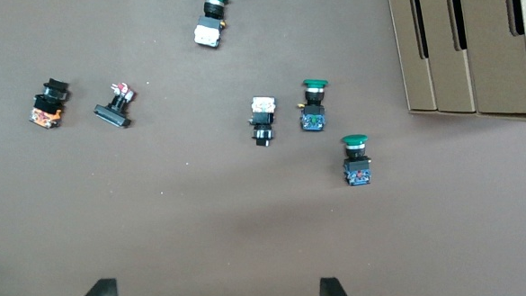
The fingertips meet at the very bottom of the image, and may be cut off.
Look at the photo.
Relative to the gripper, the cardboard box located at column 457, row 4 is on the right.
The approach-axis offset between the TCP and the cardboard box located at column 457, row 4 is twenty-four centimetres.
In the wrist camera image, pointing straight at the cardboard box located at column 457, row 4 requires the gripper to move up.
